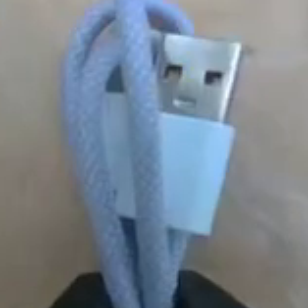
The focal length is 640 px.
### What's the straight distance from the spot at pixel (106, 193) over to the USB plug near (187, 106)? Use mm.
18 mm

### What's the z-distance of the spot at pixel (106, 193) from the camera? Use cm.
9.3 cm

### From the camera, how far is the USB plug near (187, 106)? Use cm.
9.8 cm

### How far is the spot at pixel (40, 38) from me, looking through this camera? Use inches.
4.0 in

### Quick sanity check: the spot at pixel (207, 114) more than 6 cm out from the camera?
yes

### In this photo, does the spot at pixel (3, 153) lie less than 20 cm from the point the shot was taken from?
yes

